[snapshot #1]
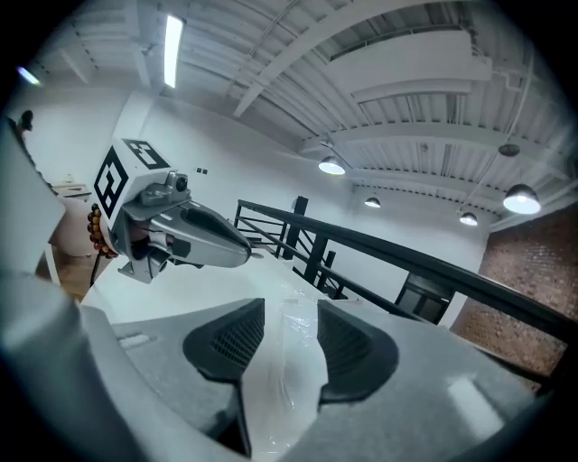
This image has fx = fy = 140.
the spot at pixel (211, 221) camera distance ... 0.5ft
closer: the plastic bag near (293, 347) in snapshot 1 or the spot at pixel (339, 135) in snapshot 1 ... The plastic bag near (293, 347) in snapshot 1
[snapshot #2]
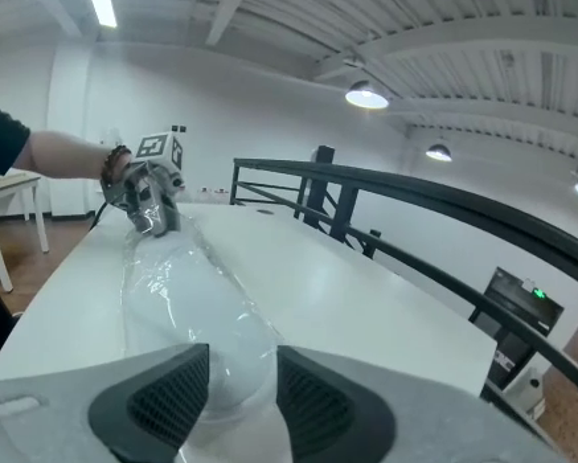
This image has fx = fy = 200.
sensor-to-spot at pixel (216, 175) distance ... 10.4ft
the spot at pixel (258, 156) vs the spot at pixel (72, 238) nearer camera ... The spot at pixel (72, 238)
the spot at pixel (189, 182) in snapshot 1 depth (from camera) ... 7.9ft
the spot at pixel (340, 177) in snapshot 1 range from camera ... 16.6ft
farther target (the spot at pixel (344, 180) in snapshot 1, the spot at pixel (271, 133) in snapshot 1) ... The spot at pixel (344, 180) in snapshot 1
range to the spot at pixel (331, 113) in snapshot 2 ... 12.7ft
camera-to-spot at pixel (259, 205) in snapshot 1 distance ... 4.4ft
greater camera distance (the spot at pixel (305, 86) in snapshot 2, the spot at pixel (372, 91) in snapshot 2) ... The spot at pixel (305, 86) in snapshot 2
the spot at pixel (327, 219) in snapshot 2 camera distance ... 3.1ft
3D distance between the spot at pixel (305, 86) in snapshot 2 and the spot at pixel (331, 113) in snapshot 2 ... 2.5ft
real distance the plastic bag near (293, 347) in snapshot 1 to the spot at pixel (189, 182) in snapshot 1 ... 10.9ft
